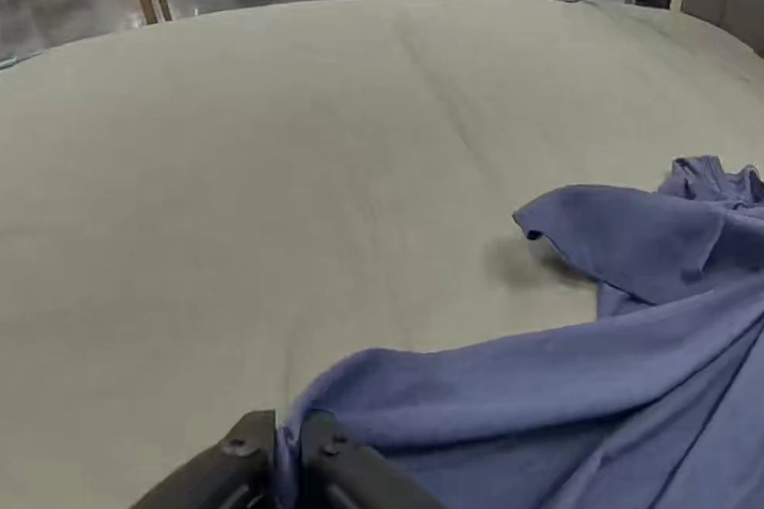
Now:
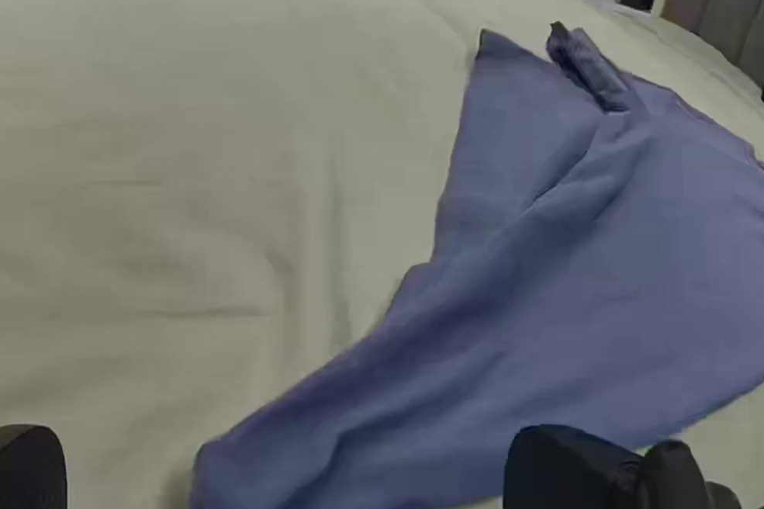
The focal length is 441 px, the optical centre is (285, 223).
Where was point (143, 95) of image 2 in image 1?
[118, 269]
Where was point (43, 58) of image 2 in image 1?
[31, 211]
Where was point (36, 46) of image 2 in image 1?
[25, 192]
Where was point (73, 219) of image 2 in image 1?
[58, 433]
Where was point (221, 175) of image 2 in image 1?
[183, 382]
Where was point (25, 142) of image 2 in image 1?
[15, 333]
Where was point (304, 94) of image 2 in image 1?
[273, 254]
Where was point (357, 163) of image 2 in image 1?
[317, 353]
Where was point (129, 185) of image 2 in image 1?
[104, 395]
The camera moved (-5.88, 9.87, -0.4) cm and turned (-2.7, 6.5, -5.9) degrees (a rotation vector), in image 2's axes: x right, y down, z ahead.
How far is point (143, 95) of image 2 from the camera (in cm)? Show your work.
Match in image 1: (118, 269)
Lens distortion: too large to triangulate
Depth by eye ≈ 30.3 cm
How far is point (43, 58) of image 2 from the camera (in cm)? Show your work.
Match in image 1: (31, 211)
Lens distortion: too large to triangulate
Depth by eye ≈ 35.7 cm
